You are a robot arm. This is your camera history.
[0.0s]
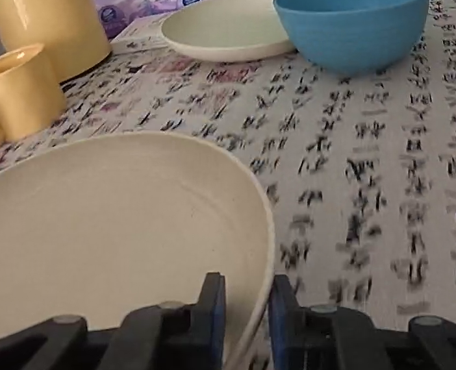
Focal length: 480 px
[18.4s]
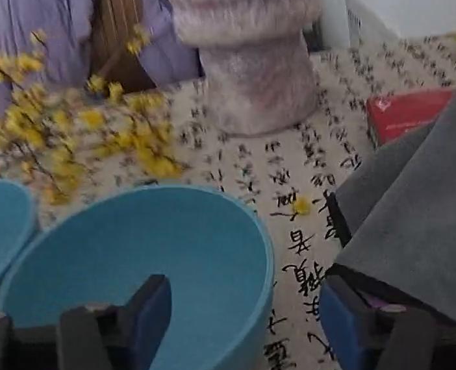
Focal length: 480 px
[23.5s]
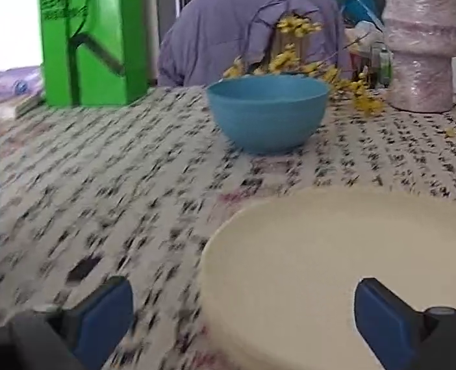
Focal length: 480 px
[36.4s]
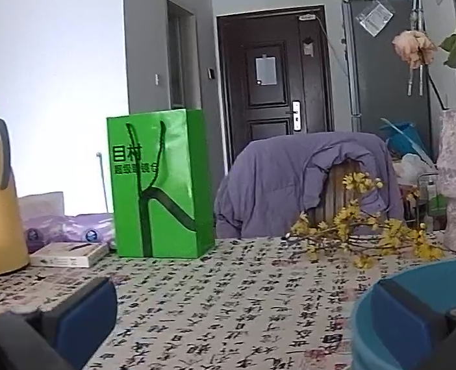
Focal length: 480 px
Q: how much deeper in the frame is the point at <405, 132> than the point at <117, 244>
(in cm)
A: 184.8 centimetres.
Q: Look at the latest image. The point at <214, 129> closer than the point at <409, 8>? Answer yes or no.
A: No.
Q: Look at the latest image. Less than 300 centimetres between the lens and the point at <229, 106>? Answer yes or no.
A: No.
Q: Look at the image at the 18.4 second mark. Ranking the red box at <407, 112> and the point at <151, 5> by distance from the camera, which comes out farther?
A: The point at <151, 5>.
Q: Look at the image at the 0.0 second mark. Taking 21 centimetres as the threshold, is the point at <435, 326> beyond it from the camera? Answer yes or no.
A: No.
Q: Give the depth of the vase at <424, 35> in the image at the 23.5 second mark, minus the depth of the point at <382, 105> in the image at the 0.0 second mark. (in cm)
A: 28.6 centimetres.
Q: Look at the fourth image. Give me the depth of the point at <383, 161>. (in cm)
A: 139.0 centimetres.
